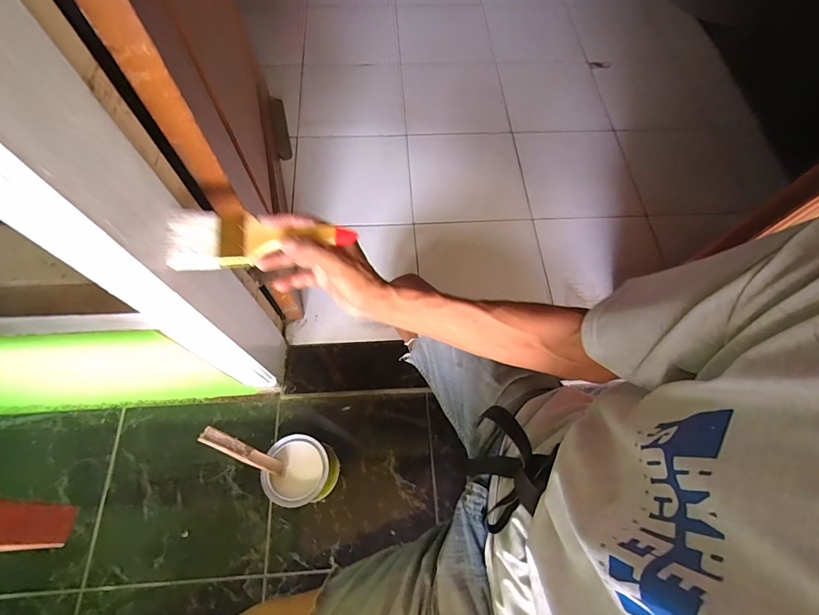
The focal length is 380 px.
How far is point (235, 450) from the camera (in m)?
0.565
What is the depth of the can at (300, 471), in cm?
65.6
